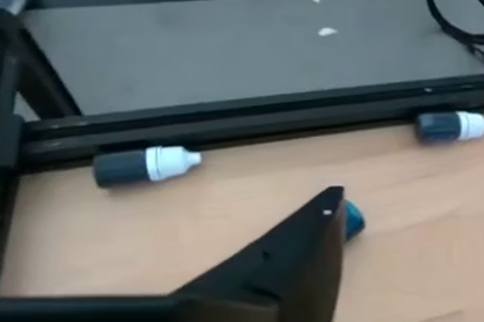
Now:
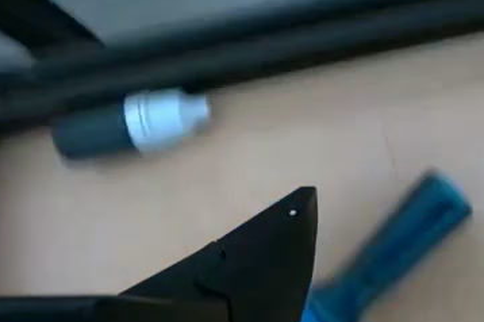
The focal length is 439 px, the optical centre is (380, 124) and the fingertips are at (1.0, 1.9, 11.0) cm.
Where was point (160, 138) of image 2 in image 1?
[167, 175]
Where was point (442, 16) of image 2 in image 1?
[350, 113]
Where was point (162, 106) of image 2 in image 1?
[171, 154]
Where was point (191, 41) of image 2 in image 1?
[192, 116]
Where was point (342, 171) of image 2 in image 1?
[284, 204]
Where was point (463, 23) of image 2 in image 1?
[362, 119]
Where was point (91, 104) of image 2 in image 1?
[118, 150]
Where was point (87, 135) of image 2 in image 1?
[118, 169]
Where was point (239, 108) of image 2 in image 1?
[215, 162]
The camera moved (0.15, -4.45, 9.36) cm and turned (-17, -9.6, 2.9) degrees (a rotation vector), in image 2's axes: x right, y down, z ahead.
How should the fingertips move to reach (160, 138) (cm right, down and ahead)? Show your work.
In image 1: (167, 175)
Lens distortion: small
Corrected for the turn = (167, 175) rotated by (17, 9.6, -2.9) degrees = (251, 53)
Shift in x = 251 - 160 = 91 px
Pixels from centre = 251 - 380 = -129 px
Depth = (focal length · move right - pixels from centre · move ahead) / shift = (439 · 0.15 - (-129) · 9.36) / 91 = (65.85 - (-1207.44)) / 91 = 1273.29 / 91 = 14.0 cm
Right of the camera = (x - centre x) · depth / focal length = (160 - 380) · 14.0 / 439 = -7.0 cm
Down from the camera = (y - centre y) · depth / focal length = (138 - 124) · 14.0 / 439 = 0.4 cm
Offset = (right, down, depth) - fingertips = (-7.0, 0.4, 14.0) - (1.0, 1.9, 11.0) = (-8.0, -1.5, 3.0) cm
Is that point where the fingertips would close? no
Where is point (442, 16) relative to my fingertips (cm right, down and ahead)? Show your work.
In image 1: (350, 113)
Lens distortion: small
Corrected for the turn = (350, 113) rotated by (17, 9.6, -2.9) degrees = (421, -23)
Shift in y = -23 - 16 = -39 px
Pixels from centre = -23 - 124 = -147 px
Depth = (focal length · move down - pixels from centre · move ahead) / shift = (439 · (-4.45) - (-147) · 9.36) / (-39) = (-1953.55 - (-1375.92)) / (-39) = -577.63 / (-39) = 14.8 cm
Right of the camera = (x - centre x) · depth / focal length = (442 - 380) · 14.8 / 439 = 2.1 cm
Down from the camera = (y - centre y) · depth / focal length = (16 - 124) · 14.8 / 439 = -3.6 cm
Offset = (right, down, depth) - fingertips = (2.1, -3.6, 14.8) - (1.0, 1.9, 11.0) = (1.1, -5.5, 3.8) cm
Is that point where the fingertips would close? no
